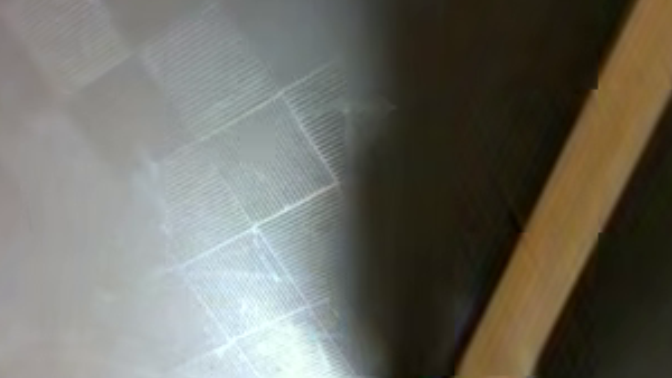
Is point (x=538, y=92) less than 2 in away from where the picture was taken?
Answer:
No.
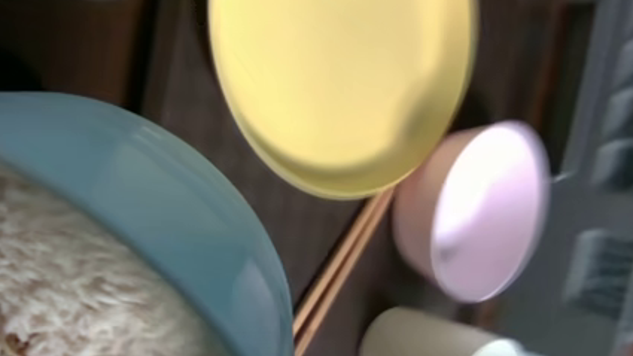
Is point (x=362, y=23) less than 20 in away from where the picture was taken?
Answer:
Yes.
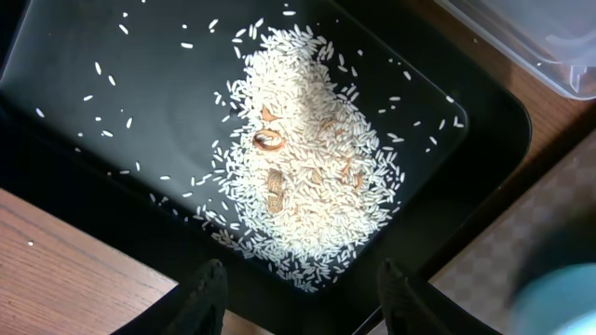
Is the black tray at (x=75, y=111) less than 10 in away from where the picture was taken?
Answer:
Yes.
